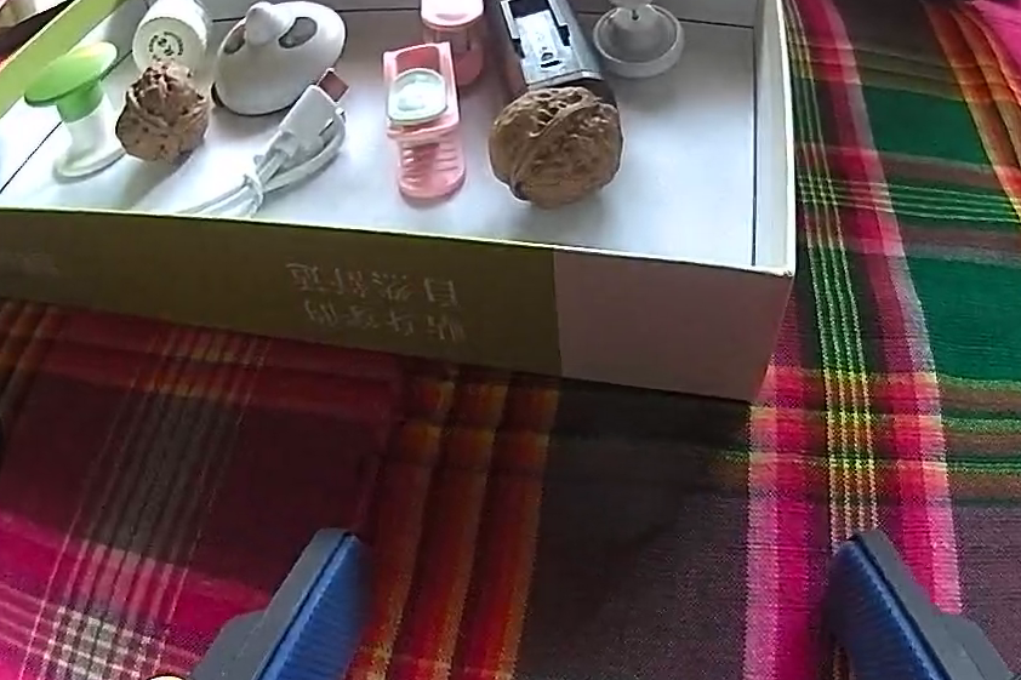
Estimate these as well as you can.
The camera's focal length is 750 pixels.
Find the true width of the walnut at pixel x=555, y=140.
Close to 2.9 centimetres.

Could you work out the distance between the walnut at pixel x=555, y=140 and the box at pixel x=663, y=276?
5.5 centimetres

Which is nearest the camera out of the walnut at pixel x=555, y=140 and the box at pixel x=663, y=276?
I'd say the box.

